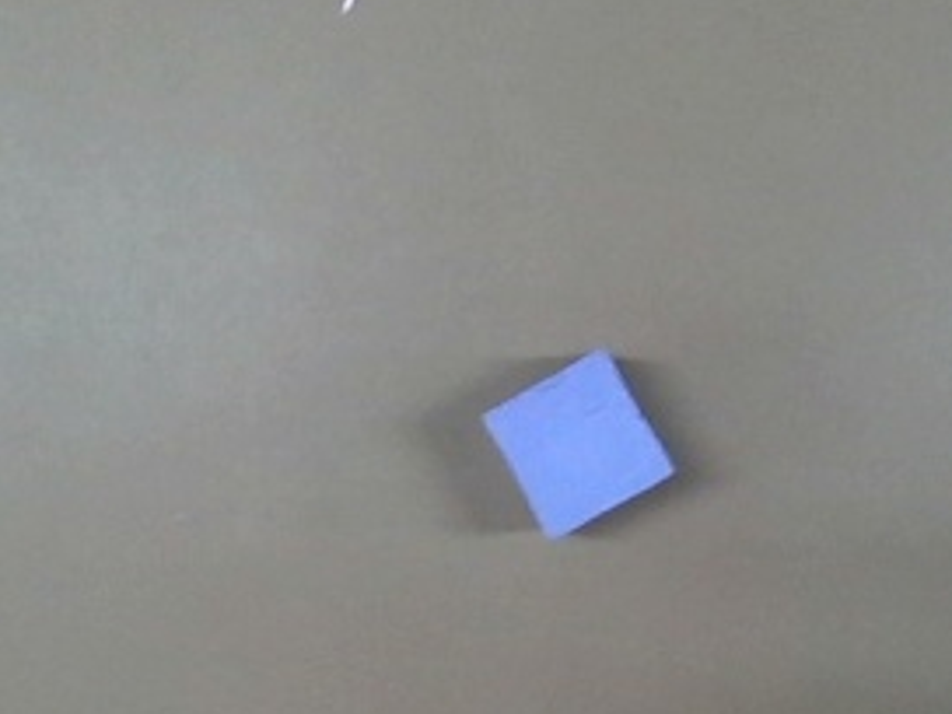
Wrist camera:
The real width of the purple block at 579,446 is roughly 58 millimeters.
